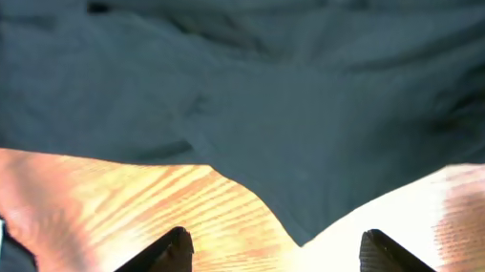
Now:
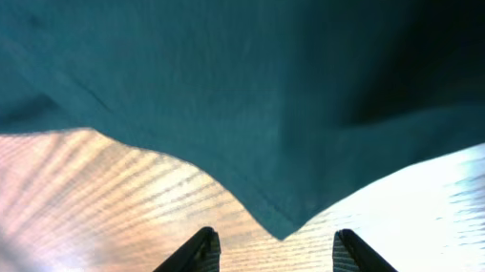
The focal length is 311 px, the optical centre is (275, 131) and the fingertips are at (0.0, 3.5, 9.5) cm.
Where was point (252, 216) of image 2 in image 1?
[284, 229]
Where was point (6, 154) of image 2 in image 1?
[125, 179]
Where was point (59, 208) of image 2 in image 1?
[144, 222]
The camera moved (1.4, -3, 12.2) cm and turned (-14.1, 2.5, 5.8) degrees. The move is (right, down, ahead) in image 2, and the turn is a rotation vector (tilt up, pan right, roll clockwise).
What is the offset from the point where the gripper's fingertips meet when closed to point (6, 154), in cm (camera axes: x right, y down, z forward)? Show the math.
Match in image 1: (125, 179)
Lens distortion: small
Without the rotation = (125, 179) rotated by (14.1, -2.5, -5.8) degrees = (112, 118)
Parallax in x = 112 - 6 = 106 px
Pixels from centre = 112 - 275 = -163 px
Depth = (focal length * move right - pixels from centre * move ahead) / parallax = (311 * 1.4 - (-163) * 12.2) / 106 = (435.4 - (-1988.6)) / 106 = 2424 / 106 = 22.9 cm
Right of the camera ≈ -20.1 cm
Down from the camera ≈ 1.7 cm
From the fingertips = (right, down, depth) - fingertips = (-20.1, 1.7, 22.9) - (0.0, 3.5, 9.5) = (-20.1, -1.8, 13.4) cm
Is that point where the fingertips would close? no
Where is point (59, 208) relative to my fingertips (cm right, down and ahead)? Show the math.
Match in image 1: (144, 222)
Lens distortion: small
Without the rotation = (144, 222) rotated by (14.1, -2.5, -5.8) degrees = (140, 157)
Parallax in x = 140 - 59 = 81 px
Pixels from centre = 140 - 275 = -135 px
Depth = (focal length * move right - pixels from centre * move ahead) / parallax = (311 * 1.4 - (-135) * 12.2) / 81 = (435.4 - (-1647)) / 81 = 2082.4 / 81 = 25.7 cm
Right of the camera ≈ -18.0 cm
Down from the camera ≈ 6.5 cm
From the fingertips = (right, down, depth) - fingertips = (-18.0, 6.5, 25.7) - (0.0, 3.5, 9.5) = (-18.0, 3.0, 16.2) cm
Is that point where the fingertips would close? no
